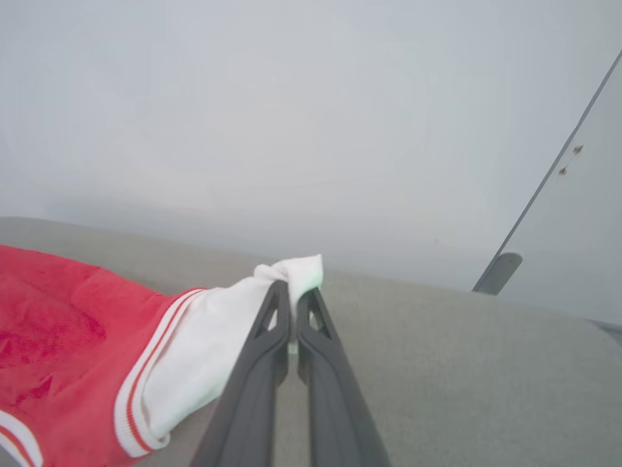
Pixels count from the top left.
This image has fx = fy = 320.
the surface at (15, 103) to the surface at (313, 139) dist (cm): 52.6
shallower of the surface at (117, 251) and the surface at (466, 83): surface at (466, 83)
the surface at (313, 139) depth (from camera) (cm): 48.2
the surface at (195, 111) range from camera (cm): 47.5
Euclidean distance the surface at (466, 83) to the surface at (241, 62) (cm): 28.3
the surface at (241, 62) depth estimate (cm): 41.5
